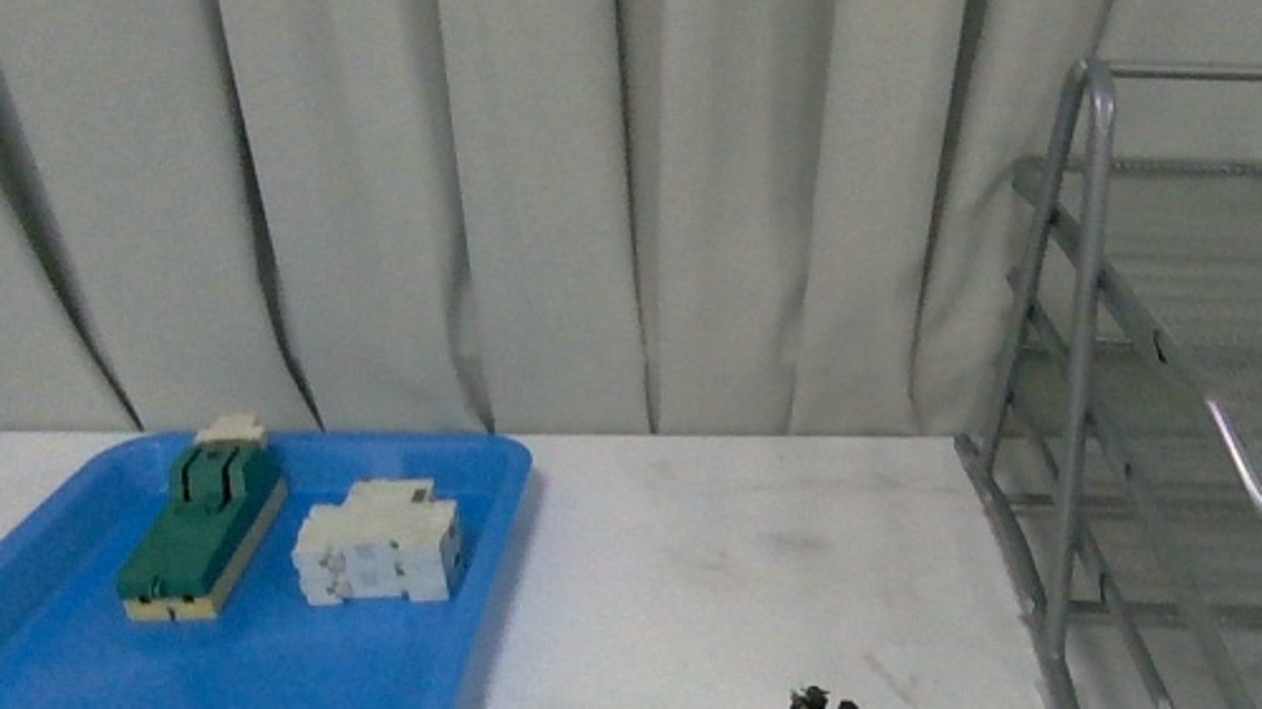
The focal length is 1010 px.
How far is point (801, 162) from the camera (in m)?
0.579
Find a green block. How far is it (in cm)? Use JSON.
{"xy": [198, 533], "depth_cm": 53.8}
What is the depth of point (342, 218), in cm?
59.0
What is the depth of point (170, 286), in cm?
61.5
